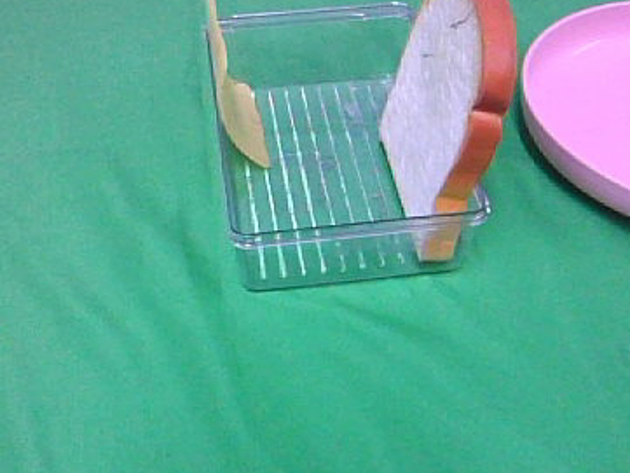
Q1. Give me the range from the camera to the spot at pixel (290, 222).
A1. Estimated at 0.496 metres.

Q2. Is the spot at pixel (68, 327) further away from the camera than the cheese at (239, 107)? Answer yes or no.
A2. no

Q3. does the camera sit more than 0.6 metres from the bread at (444, 100)
Answer yes or no.
A3. no

Q4. Along the viewing direction, how far away is the spot at pixel (295, 323)?
A4. 0.448 metres or so.

Q5. what is distance of the spot at pixel (215, 128) to the camera
A5. About 0.499 metres from the camera.

